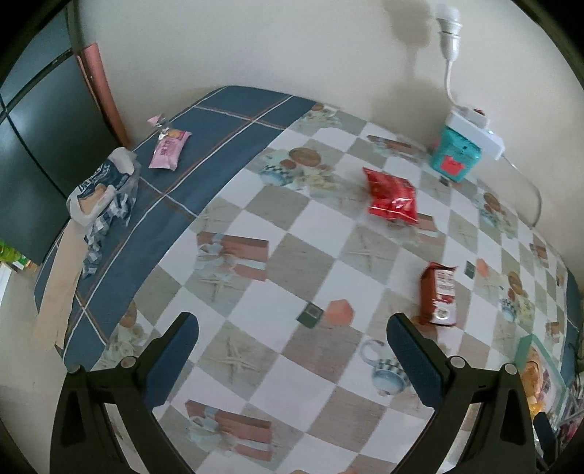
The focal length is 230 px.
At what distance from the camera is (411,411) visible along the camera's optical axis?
172mm

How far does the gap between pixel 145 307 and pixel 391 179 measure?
347 millimetres

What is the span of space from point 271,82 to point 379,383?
605 mm

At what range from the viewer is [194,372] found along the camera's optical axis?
0.192 meters

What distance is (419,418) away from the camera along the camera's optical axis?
167 mm

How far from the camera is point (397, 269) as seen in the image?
0.248 metres

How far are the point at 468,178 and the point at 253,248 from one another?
43.6 centimetres

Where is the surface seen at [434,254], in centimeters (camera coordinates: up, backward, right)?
(-0.5, -25.7, 19.4)

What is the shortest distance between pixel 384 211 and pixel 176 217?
0.891 feet

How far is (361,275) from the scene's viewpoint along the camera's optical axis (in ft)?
0.803

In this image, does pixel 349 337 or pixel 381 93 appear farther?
pixel 381 93

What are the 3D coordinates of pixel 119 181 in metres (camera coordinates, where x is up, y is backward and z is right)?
(0.110, -0.265, -0.271)

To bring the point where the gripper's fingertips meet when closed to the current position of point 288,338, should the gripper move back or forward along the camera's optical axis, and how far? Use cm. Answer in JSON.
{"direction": "forward", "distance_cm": 8.3}

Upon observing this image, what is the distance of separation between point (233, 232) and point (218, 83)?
520 mm

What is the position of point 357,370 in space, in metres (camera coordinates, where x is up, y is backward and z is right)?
(-0.122, -0.198, 0.068)

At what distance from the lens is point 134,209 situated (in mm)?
281

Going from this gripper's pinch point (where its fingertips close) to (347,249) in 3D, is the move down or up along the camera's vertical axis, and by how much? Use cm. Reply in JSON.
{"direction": "up", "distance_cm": 3.7}

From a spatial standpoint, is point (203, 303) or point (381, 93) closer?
point (203, 303)

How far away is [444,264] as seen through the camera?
0.251m

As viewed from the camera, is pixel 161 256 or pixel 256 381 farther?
pixel 161 256

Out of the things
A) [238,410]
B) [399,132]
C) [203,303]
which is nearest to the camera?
[238,410]

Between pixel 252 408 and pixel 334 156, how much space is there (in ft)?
1.179

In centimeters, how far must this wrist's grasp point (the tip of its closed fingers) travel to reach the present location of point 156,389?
8.8

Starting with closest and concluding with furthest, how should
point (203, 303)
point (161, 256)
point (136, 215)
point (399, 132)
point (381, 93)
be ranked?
1. point (203, 303)
2. point (161, 256)
3. point (136, 215)
4. point (381, 93)
5. point (399, 132)

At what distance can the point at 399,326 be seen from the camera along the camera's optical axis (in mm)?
90

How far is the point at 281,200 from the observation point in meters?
0.288

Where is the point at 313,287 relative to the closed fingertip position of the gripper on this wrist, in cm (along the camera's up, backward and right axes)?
(-0.4, -10.7, 2.4)
